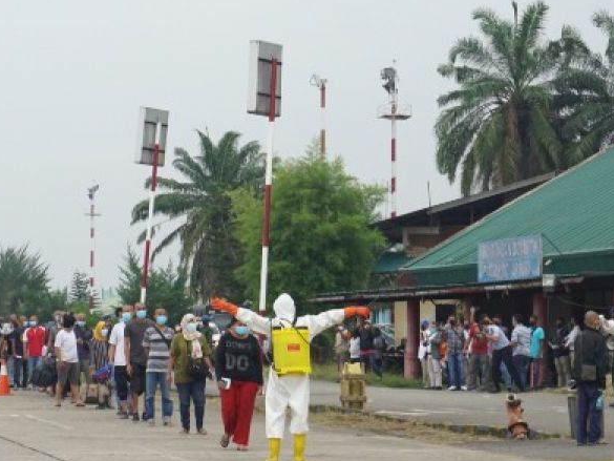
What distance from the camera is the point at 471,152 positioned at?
73.6 metres

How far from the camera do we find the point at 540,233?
46.2m

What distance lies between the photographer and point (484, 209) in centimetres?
5975

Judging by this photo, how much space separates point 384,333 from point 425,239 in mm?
4286

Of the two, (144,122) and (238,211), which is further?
(238,211)

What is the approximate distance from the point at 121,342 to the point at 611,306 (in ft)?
65.9

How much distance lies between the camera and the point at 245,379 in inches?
825

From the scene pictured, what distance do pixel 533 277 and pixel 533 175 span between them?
103 ft

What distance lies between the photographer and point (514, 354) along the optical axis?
39.6 meters

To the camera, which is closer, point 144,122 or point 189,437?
point 189,437

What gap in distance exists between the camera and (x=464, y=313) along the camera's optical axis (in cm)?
4973

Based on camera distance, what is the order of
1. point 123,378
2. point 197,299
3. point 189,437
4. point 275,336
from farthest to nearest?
point 197,299, point 123,378, point 189,437, point 275,336

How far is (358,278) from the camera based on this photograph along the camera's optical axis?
62.9 meters

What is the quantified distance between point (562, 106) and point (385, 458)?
55.9 m

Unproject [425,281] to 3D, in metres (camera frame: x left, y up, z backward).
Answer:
(-3.54, -1.53, -51.30)

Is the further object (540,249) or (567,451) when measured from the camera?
(540,249)

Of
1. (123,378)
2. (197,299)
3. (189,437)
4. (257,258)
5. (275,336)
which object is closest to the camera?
(275,336)

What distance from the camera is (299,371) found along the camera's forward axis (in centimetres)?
1897

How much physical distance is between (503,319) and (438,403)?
18050 millimetres

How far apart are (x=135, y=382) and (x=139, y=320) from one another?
0.99 metres

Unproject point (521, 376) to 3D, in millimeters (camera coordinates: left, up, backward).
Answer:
(-4960, -3380, -39820)

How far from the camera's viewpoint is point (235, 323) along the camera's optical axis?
68.6ft

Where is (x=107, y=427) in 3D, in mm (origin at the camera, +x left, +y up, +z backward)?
(2985, -2954, -25767)
